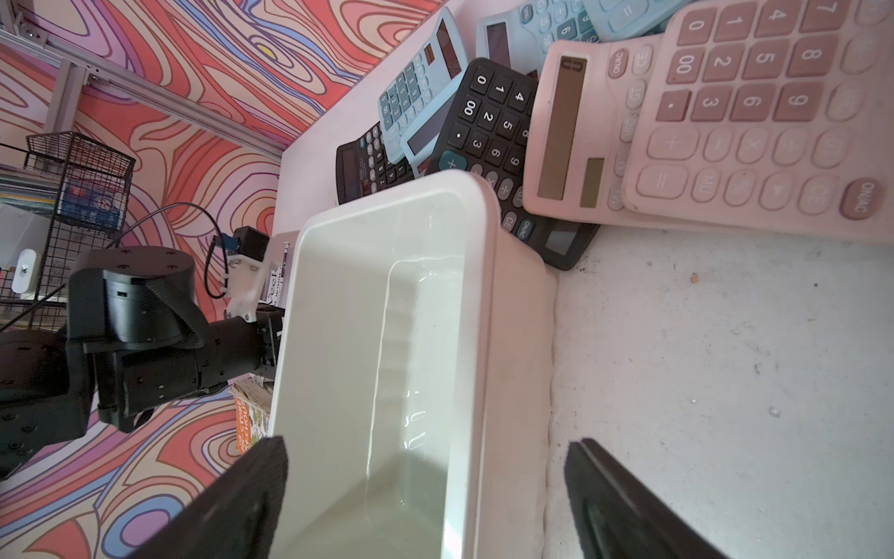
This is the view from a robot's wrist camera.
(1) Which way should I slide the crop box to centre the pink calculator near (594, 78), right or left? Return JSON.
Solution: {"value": "right"}
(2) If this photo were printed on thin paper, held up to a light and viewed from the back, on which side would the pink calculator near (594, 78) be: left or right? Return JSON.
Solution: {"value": "left"}
